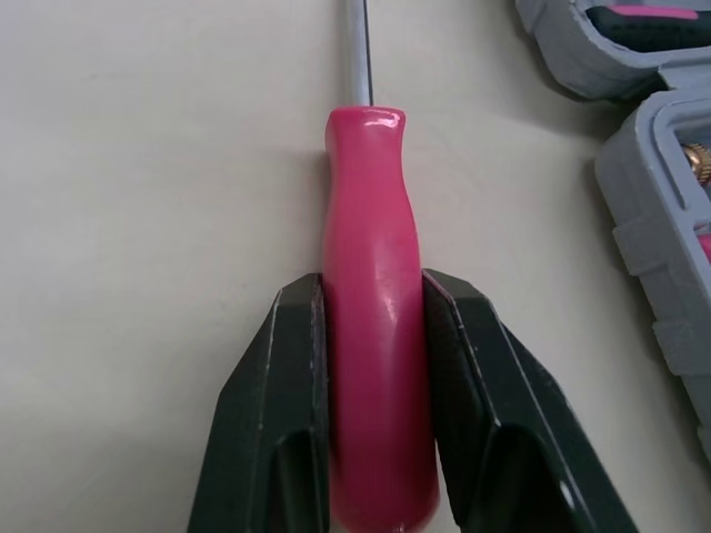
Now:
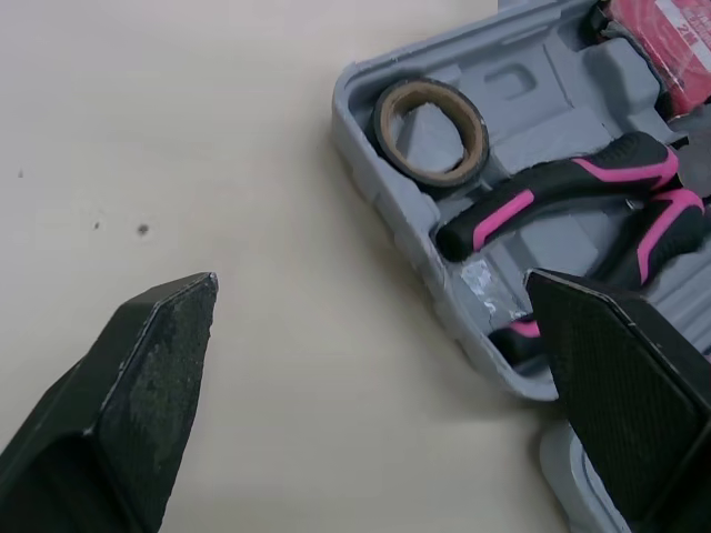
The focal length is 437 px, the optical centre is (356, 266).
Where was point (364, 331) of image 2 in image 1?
[436, 36]
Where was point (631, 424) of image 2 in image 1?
on the gripper
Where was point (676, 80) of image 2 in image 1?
out of view
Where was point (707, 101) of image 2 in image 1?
out of view
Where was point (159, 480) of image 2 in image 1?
on the gripper
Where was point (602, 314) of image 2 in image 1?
on the gripper
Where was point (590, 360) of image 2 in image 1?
on the gripper
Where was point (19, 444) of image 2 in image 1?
on the gripper
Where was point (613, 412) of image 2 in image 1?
on the gripper
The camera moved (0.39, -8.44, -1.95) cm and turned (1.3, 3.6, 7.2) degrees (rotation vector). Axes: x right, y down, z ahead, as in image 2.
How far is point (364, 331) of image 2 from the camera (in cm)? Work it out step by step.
Same point in image 1: (436, 36)
Lens distortion: small
With the camera's turn undone = (436, 36) rotated by (-1.3, -3.6, -7.2) degrees = (379, 44)
Disparity in y = 44 - 331 = -287 px
Pixels from centre = 44 - 266 = -222 px
Depth = (focal length * move down - pixels from centre * move ahead) / disparity = (437 * (-8.44) - (-222) * (-1.95)) / (-287) = (-3688.28 - 432.9) / (-287) = -4121.18 / (-287) = 14.4 cm
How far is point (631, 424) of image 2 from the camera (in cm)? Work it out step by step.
Same point in image 1: it moves with the camera, so can't triangulate
Estimated depth: about 6.5 cm
